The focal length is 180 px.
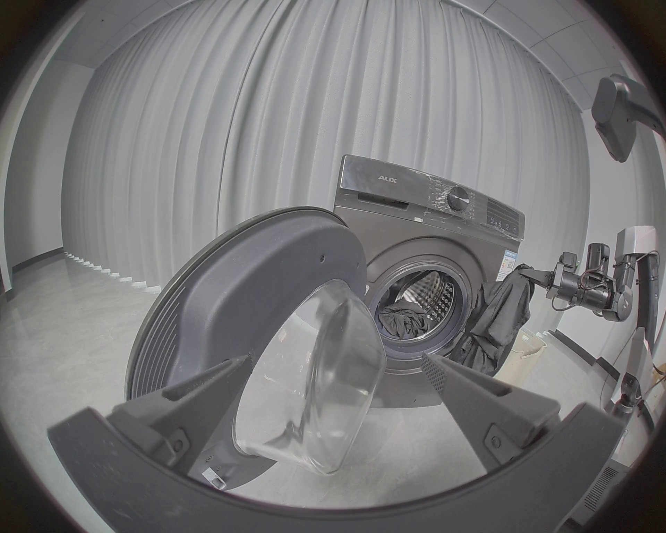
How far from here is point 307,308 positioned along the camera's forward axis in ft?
0.643

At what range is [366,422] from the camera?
554 mm

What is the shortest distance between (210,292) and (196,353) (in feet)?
0.137

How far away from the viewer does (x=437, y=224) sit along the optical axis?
0.405 meters

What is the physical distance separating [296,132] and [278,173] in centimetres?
23.9

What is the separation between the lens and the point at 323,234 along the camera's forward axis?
0.586 feet

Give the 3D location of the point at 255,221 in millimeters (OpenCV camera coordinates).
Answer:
(-61, -36, 135)

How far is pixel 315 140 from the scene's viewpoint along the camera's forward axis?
83.8 cm

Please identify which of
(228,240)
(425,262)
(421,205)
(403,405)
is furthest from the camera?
(403,405)

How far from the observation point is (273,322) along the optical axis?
0.471 ft

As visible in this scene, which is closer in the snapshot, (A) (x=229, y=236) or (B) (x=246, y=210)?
(A) (x=229, y=236)

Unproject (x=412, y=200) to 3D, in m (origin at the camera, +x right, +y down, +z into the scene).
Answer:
(0.187, -0.154, 0.385)

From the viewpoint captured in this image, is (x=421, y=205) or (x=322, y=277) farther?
(x=421, y=205)

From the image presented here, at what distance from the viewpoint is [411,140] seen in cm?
79.0

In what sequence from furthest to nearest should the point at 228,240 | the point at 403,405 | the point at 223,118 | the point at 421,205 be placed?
the point at 223,118 > the point at 403,405 > the point at 421,205 > the point at 228,240

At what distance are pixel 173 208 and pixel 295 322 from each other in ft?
4.133

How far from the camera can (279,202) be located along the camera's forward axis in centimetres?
91.3

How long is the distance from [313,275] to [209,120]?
121.4 cm

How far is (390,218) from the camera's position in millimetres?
410

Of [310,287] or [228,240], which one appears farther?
[310,287]

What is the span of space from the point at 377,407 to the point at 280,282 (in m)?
0.765

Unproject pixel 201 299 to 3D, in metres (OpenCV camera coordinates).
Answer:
(-0.082, 0.021, 0.097)

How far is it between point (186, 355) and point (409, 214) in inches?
18.01
